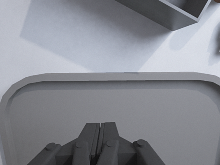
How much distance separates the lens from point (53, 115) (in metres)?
0.172

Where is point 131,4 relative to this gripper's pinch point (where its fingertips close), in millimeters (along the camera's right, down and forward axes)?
(28, -114, 42)

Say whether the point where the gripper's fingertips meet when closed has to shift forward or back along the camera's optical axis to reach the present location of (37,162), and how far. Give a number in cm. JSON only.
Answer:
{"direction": "back", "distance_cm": 3.6}

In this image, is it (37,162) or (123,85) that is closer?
(37,162)

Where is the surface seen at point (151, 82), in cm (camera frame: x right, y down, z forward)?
(5.0, 0.0, 16.3)

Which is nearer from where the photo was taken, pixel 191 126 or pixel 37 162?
pixel 37 162

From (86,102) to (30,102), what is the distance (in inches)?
2.77

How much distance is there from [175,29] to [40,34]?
0.151m

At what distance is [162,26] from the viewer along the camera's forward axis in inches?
6.02

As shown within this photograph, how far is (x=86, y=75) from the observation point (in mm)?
152

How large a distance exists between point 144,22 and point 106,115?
120 mm

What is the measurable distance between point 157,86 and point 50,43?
137 millimetres

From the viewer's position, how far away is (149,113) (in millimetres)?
171

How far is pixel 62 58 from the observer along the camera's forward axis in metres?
0.160

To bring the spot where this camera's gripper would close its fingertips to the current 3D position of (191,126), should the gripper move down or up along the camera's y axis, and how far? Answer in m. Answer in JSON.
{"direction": "down", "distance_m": 0.023}

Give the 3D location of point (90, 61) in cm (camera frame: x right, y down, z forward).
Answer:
(-2.3, -2.6, 16.1)

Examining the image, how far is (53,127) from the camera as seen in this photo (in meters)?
0.176

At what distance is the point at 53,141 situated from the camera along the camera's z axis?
180 millimetres

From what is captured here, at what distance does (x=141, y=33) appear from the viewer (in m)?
0.154

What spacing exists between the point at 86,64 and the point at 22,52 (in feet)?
0.251

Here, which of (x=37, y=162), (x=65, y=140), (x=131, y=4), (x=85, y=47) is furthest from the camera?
(x=65, y=140)

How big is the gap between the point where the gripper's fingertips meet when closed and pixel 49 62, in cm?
11.1

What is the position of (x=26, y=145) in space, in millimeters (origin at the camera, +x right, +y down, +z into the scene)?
(-113, 85, 182)

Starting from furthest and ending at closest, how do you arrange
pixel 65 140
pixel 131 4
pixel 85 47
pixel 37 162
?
pixel 65 140 → pixel 85 47 → pixel 131 4 → pixel 37 162

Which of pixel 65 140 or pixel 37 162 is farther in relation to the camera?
pixel 65 140

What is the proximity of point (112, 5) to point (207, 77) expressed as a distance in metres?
0.133

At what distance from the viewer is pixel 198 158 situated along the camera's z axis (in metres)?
0.185
